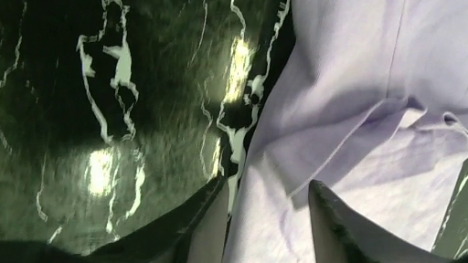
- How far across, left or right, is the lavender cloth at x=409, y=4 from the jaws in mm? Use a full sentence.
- I need to move sideways to line up with the lavender cloth at x=409, y=4, and the move is 79 mm to the right.
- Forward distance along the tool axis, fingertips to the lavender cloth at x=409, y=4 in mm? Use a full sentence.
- Only counting the approach direction, the lavender cloth at x=409, y=4 is forward of the fingertip plane by 108 mm.
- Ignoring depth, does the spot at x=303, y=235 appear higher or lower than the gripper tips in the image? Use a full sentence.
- In the image, the spot at x=303, y=235 appears lower than the gripper tips.
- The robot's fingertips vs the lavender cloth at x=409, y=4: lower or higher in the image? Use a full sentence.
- In the image, the robot's fingertips appear lower than the lavender cloth at x=409, y=4.
